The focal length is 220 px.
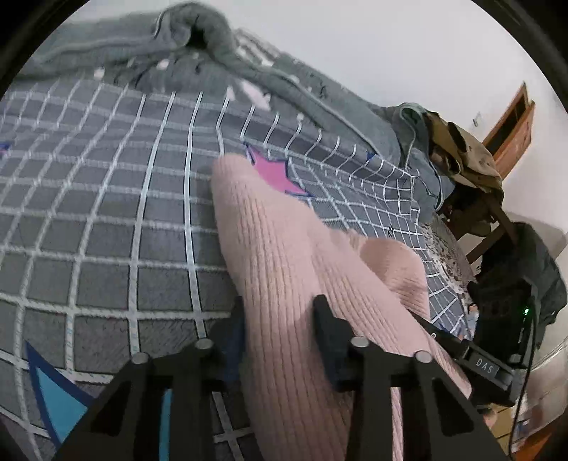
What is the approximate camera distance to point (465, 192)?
62.1 centimetres

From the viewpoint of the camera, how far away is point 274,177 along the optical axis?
29.4 cm

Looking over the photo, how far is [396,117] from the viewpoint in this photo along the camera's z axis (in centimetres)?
49.7

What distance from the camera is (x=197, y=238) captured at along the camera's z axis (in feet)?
0.549

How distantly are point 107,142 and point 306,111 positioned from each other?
0.338 metres

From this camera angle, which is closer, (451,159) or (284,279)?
(284,279)

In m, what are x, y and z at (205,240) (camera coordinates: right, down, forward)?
(-0.061, -0.005, 0.170)

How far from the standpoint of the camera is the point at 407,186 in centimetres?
49.5

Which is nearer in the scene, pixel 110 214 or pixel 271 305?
pixel 271 305

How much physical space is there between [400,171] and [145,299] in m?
0.544

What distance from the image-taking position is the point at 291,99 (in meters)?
0.335

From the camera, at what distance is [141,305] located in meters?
0.110

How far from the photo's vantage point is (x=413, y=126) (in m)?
0.479

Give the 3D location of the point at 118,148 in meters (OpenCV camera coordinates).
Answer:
(-0.183, -0.112, 0.177)

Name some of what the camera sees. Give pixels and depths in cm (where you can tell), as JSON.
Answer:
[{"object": "grey checked sheet", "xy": [107, 199], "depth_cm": 13.9}, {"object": "wooden door", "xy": [514, 124]}, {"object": "rumpled grey blanket", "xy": [199, 39]}, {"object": "pink ribbed knit garment", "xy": [284, 255], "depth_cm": 12.4}]

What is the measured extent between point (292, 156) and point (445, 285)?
0.437 metres

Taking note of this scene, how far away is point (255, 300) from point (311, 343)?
0.114ft

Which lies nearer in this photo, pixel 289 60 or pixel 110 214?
pixel 110 214
